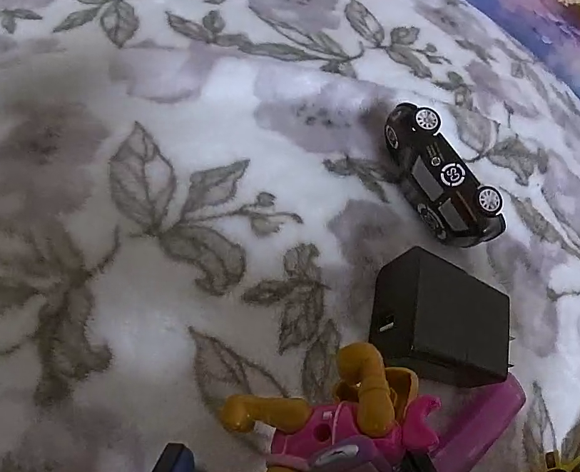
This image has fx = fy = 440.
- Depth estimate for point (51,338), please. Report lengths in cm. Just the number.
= 12.7
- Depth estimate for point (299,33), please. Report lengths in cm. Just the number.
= 23.2
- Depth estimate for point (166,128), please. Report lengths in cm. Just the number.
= 17.6
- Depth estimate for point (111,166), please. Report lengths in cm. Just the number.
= 16.1
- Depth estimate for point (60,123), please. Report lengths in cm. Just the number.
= 16.2
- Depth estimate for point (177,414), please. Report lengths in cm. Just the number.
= 13.0
